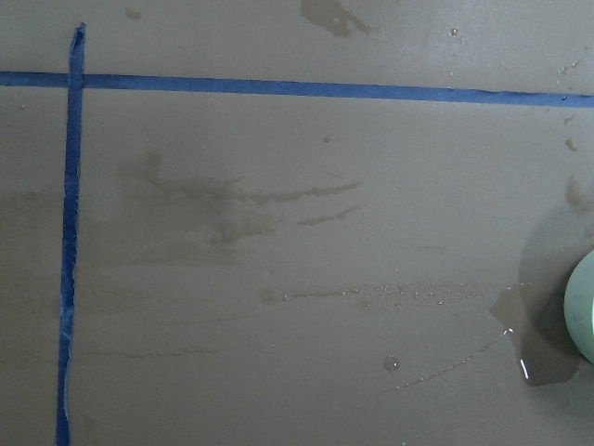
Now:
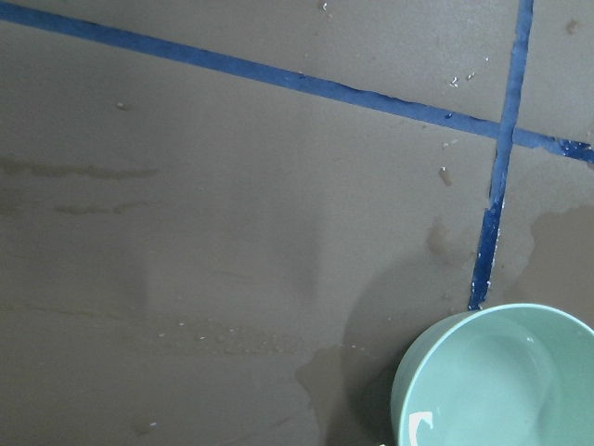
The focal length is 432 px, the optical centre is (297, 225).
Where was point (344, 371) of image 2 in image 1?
[524, 303]
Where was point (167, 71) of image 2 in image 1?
[353, 107]
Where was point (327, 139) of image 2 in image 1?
[478, 133]
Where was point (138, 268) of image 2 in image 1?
[363, 255]
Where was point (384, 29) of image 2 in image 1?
[503, 41]
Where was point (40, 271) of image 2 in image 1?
[296, 269]
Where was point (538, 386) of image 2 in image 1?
out of view
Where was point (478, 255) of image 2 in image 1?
out of view
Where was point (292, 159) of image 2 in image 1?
[456, 153]
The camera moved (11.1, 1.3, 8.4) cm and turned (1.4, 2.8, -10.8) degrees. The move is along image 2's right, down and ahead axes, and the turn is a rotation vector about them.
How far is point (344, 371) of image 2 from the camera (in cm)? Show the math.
In image 1: (524, 303)
Lens distortion: small
Corrected for the turn = (524, 303) rotated by (-1.4, -2.8, 10.8) degrees = (480, 351)
Shift in x = 480 - 344 = 136 px
Pixels from centre = 480 - 297 = 183 px
Depth = (focal length * move right - pixels from centre * move ahead) / shift = (432 * 11.1 - 183 * 8.4) / 136 = (4795.2 - 1537.2) / 136 = 3258 / 136 = 24.0 cm
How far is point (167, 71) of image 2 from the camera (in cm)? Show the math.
In image 1: (353, 107)
Lens distortion: small
Corrected for the turn = (353, 107) rotated by (-1.4, -2.8, 10.8) degrees = (351, 129)
Shift in x = 351 - 167 = 184 px
Pixels from centre = 351 - 297 = 54 px
Depth = (focal length * move right - pixels from centre * move ahead) / shift = (432 * 11.1 - 54 * 8.4) / 184 = (4795.2 - 453.6) / 184 = 4341.6 / 184 = 23.6 cm
